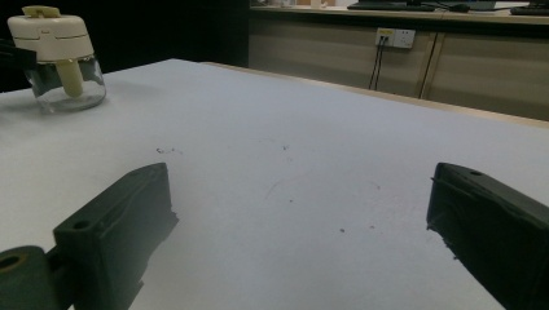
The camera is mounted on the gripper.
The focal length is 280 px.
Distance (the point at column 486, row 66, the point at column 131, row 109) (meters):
1.452
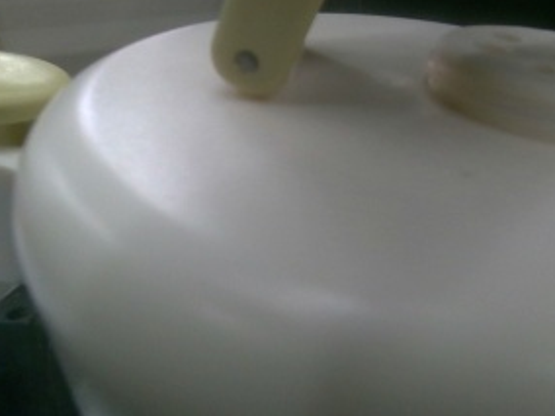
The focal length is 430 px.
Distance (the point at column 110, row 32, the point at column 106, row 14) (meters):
0.049
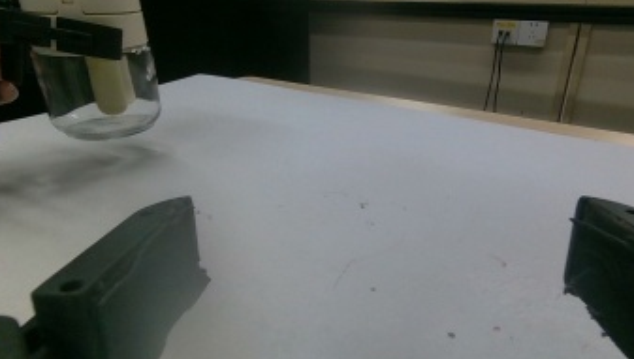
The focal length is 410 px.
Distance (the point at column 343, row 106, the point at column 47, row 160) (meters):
0.313
